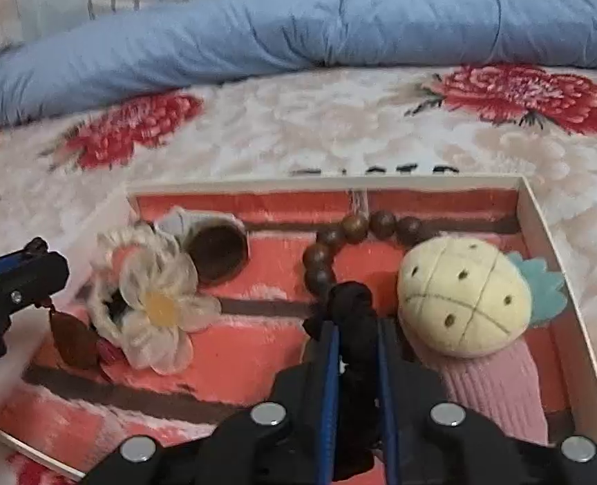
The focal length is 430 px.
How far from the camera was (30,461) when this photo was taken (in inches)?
7.35

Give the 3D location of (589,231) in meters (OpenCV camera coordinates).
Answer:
(0.197, -0.006, 0.242)

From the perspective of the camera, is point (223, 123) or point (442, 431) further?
point (223, 123)

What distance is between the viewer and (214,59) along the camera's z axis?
653mm

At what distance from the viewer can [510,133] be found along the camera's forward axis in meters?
0.363

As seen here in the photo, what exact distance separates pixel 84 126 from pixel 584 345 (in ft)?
2.525

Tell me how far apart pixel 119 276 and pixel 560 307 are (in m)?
0.220

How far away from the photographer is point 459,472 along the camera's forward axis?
60 millimetres

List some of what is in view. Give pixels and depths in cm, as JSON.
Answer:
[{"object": "plush pineapple", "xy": [461, 300], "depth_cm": 14.8}, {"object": "cream crochet flower", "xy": [154, 300], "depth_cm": 22.3}]

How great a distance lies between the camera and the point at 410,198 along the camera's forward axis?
0.301 m

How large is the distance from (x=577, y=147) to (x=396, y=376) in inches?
14.08

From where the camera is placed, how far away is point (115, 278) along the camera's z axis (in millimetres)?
229

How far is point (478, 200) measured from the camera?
0.288 metres

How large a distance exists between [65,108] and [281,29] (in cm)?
47.5

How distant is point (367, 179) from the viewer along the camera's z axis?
30.5cm

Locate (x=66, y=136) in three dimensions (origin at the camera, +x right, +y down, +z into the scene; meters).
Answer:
(-0.408, -0.175, 0.645)

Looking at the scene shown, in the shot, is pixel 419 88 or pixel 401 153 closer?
pixel 401 153

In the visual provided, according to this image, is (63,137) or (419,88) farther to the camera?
(63,137)
